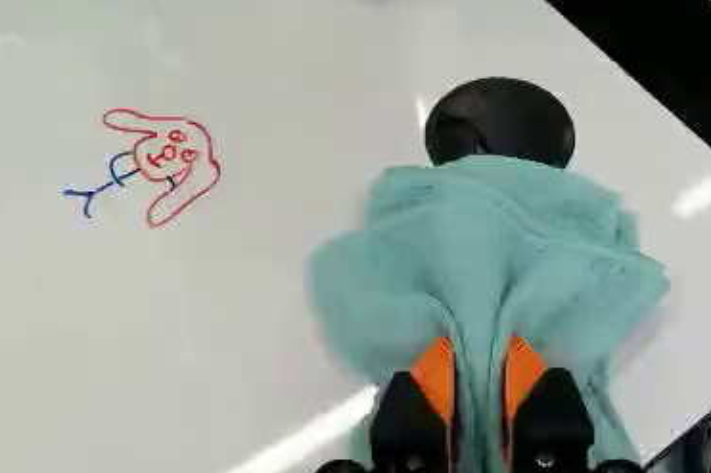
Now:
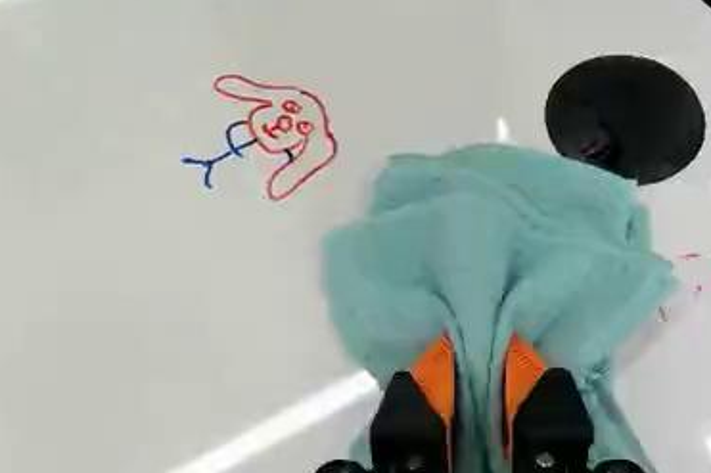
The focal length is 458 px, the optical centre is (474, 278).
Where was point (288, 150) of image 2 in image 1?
[171, 177]
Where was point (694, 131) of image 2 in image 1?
[565, 144]
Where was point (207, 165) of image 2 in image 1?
[88, 196]
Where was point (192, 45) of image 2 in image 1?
[84, 82]
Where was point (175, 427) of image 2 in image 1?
[35, 460]
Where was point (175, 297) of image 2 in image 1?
[45, 328]
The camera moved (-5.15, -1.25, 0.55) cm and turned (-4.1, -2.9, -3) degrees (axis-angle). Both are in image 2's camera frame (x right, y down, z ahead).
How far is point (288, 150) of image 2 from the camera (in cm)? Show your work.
Match in image 1: (171, 177)
Lens distortion: small
Without the rotation = (171, 177) rotated by (4.1, 2.9, 3) degrees = (204, 131)
Shift in x = 204 - 288 = -84 px
Pixels from centre = 204 - 474 = -270 px
Depth = (focal length × move right - pixels from centre × move ahead) / shift = (458 × (-5.15) - (-270) × 0.55) / (-84) = (-2358.7 - (-148.5)) / (-84) = -2210.2 / (-84) = 26.3 cm
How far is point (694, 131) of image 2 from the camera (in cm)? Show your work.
Match in image 1: (565, 144)
Lens distortion: small
Without the rotation = (565, 144) rotated by (4.1, 2.9, 3) degrees = (600, 112)
Shift in x = 600 - 694 = -94 px
Pixels from centre = 600 - 474 = 126 px
Depth = (focal length × move right - pixels from centre × move ahead) / shift = (458 × (-5.15) - 126 × 0.55) / (-94) = (-2358.7 - 69.3) / (-94) = -2428 / (-94) = 25.8 cm
